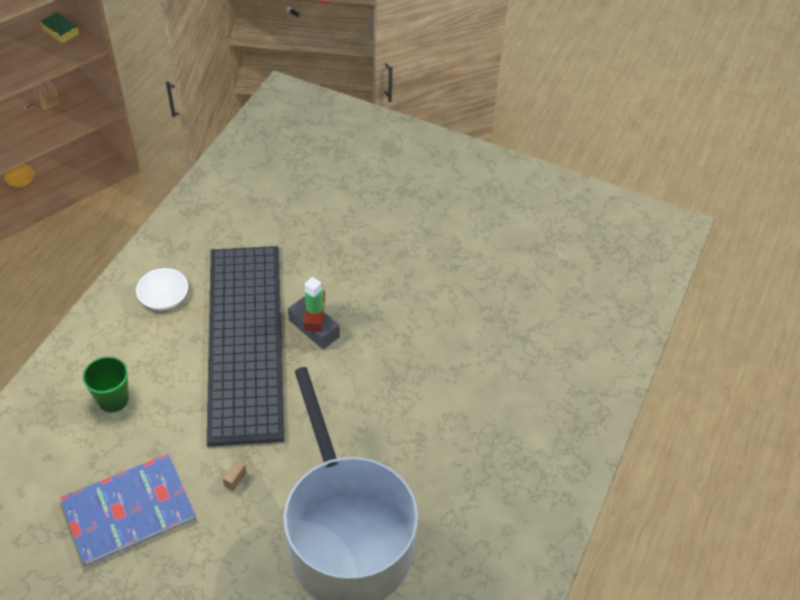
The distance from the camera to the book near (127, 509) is 1.7 metres.
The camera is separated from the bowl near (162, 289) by 2.0 metres.
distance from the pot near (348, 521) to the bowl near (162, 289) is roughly 0.6 metres
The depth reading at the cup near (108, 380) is 1.9 metres.
